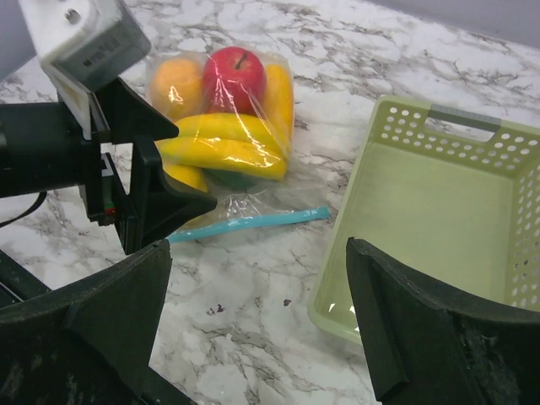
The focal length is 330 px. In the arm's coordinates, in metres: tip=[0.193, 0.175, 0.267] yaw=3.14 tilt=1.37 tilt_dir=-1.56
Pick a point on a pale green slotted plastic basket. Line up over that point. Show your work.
Pale green slotted plastic basket: at (449, 202)
Going straight down, the gripper lands at: (286, 330)
Offset right in the picture ≈ 0.218 m
Offset up in the picture ≈ 0.151 m
Picture right, in the arm's axes = (cos(yaw), sin(yaw)) = (cos(3.14), sin(3.14)) = (-1.000, 0.002)
Picture up, in the arm's axes = (-sin(yaw), cos(yaw)) = (-0.002, -1.000)
Move = offset right × picture right + offset up × picture up = 0.218 × (-1.000, 0.002) + 0.151 × (-0.002, -1.000) = (-0.218, -0.151) m
New position = tip + move = (0.193, 0.175) + (-0.218, -0.151) = (-0.025, 0.024) m
Distance to move = √((-0.218)² + (-0.151)²) = 0.265 m
Lined up to begin with (within 0.02 m)? 0.265 ≥ 0.02, so no
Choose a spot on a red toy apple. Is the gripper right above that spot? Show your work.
Red toy apple: at (233, 75)
Going straight down, the gripper lands at: (286, 330)
Offset right in the picture ≈ -0.044 m
Offset up in the picture ≈ 0.251 m
Picture right, in the arm's axes = (cos(yaw), sin(yaw)) = (cos(3.14), sin(3.14)) = (-1.000, 0.002)
Picture up, in the arm's axes = (-sin(yaw), cos(yaw)) = (-0.002, -1.000)
Move = offset right × picture right + offset up × picture up = -0.044 × (-1.000, 0.002) + 0.251 × (-0.002, -1.000) = (0.043, -0.251) m
New position = tip + move = (0.193, 0.175) + (0.043, -0.251) = (0.236, -0.076) m
Distance to move = √(0.043² + (-0.251)²) = 0.255 m
Lined up (within 0.02 m)? 0.255 ≥ 0.02, so no
